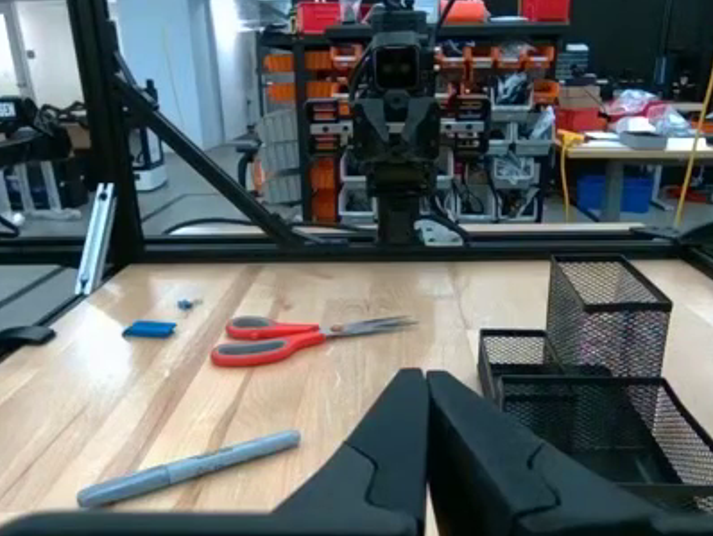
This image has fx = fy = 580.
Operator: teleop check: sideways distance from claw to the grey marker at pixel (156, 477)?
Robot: left: 0.137 metres
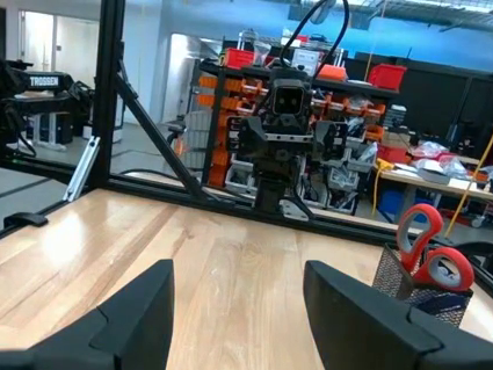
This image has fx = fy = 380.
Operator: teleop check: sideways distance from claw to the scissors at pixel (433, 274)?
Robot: right: 0.198 metres
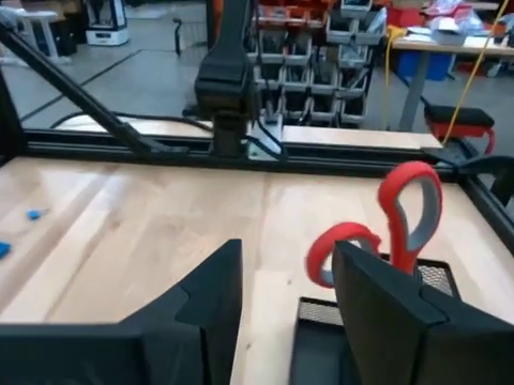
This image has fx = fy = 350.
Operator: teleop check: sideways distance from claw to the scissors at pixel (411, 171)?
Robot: right: 0.063 metres
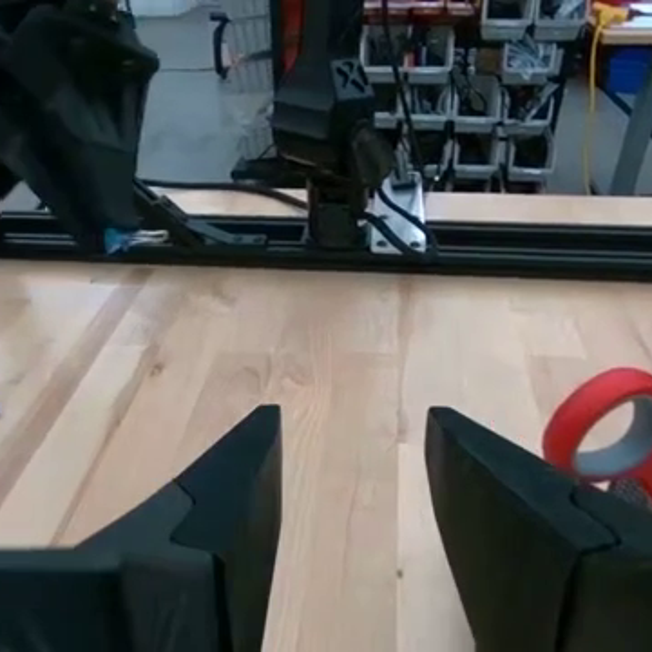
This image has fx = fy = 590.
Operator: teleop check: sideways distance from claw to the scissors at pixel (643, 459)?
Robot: right: 0.100 metres
